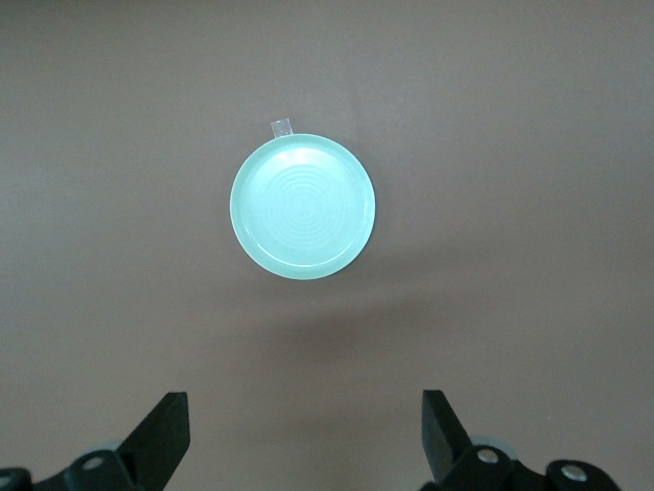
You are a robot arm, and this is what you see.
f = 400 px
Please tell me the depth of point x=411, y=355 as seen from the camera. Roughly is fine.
About 542mm
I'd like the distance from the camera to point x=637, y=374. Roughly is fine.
About 537mm
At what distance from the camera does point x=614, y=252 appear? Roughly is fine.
About 510mm
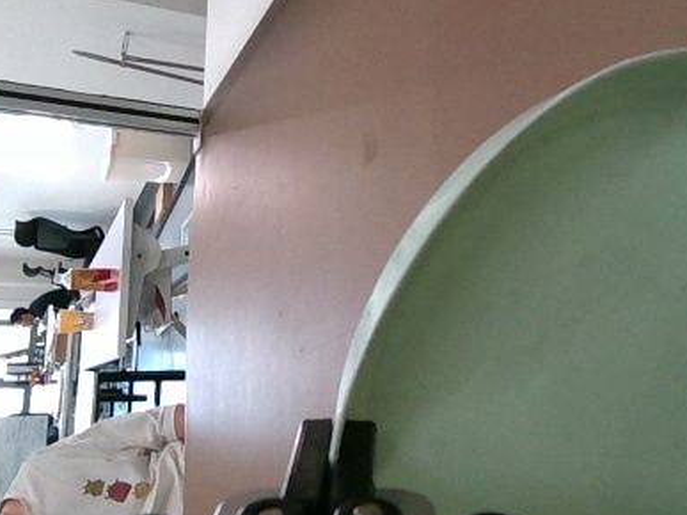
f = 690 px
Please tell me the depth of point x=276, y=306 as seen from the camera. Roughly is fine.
About 751mm
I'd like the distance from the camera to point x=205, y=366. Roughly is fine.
About 1042mm
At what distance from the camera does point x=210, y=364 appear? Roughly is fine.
About 1008mm
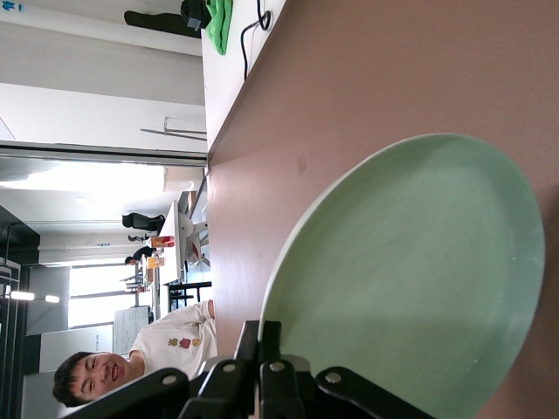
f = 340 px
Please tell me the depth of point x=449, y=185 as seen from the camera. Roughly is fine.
About 169mm
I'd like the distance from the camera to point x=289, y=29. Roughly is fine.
About 541mm
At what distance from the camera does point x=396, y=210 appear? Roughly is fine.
About 169mm
